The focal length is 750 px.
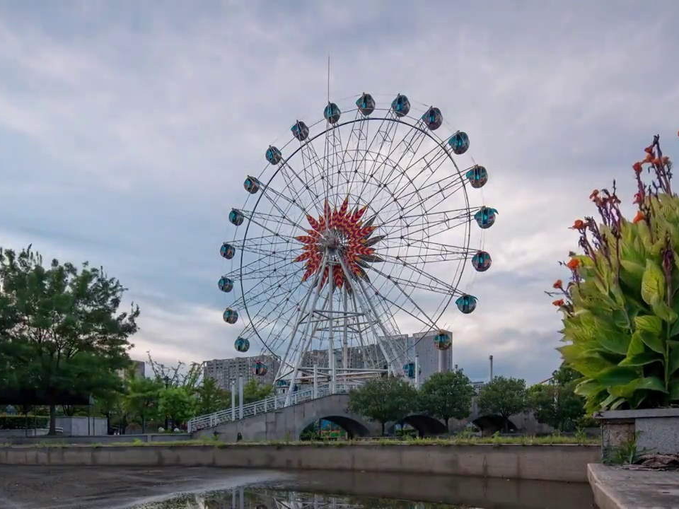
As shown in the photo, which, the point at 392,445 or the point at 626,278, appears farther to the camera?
the point at 392,445

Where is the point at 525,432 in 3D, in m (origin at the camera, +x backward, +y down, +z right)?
(-56.35, 13.48, 14.12)

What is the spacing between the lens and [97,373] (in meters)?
36.5

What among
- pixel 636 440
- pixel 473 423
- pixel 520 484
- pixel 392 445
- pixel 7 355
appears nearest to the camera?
pixel 636 440

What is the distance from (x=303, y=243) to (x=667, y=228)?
122 feet

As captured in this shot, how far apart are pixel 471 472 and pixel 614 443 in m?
4.76

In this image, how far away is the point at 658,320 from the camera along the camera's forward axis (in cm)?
830

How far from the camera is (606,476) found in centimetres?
726

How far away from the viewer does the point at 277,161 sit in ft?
150

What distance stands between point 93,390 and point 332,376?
16127 millimetres

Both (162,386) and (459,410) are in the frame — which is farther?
(162,386)

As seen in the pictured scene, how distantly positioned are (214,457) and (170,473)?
252 cm

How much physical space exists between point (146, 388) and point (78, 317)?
71.0 feet

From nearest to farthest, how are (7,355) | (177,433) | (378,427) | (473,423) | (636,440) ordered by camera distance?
1. (636,440)
2. (7,355)
3. (177,433)
4. (378,427)
5. (473,423)

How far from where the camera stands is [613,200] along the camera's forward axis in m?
10.0

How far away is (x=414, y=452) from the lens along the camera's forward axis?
14363 millimetres

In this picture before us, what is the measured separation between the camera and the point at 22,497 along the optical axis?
11.4m

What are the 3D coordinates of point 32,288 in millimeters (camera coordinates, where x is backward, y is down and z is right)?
(-37258, 1708, -15305)

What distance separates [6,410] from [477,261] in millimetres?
46104

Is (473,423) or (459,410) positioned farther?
(473,423)

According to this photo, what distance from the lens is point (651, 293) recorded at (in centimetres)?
846

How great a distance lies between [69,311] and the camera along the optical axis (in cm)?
3693

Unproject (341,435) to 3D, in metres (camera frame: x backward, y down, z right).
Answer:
(-62.53, 15.22, 0.15)
